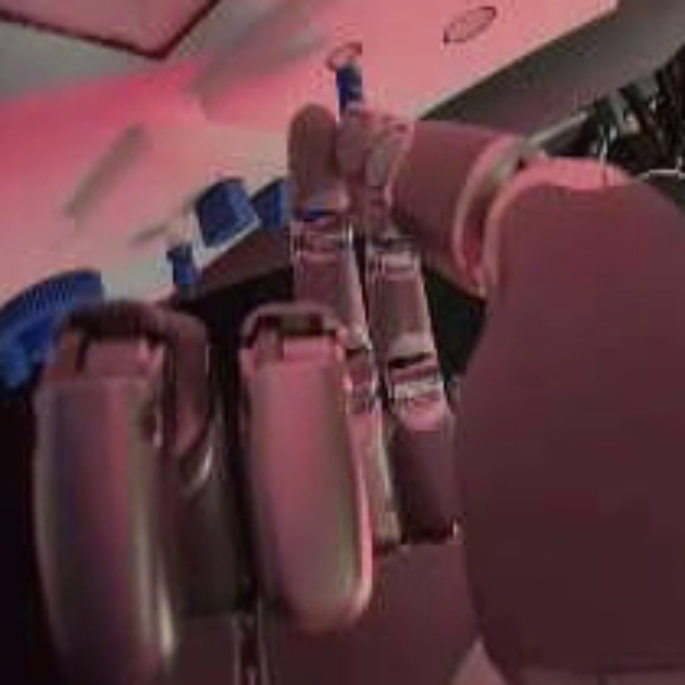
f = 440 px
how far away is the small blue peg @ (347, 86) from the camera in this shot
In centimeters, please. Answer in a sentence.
Seen from the camera, the small blue peg @ (347, 86) lies at a depth of 12.9cm.

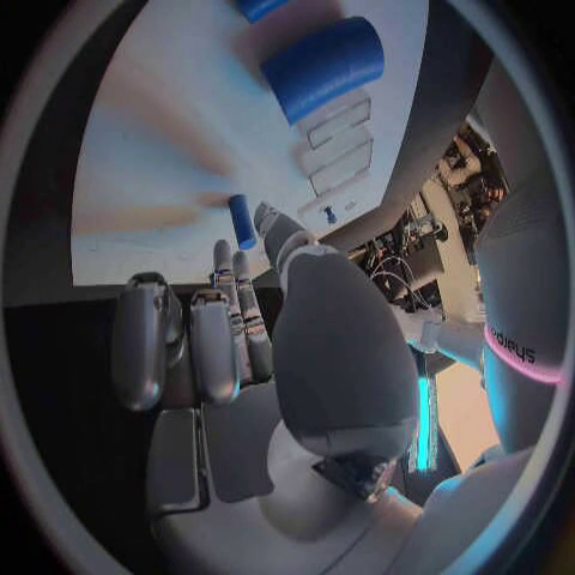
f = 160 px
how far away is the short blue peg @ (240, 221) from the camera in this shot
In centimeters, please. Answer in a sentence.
Seen from the camera, the short blue peg @ (240, 221) lies at a depth of 12.8cm.

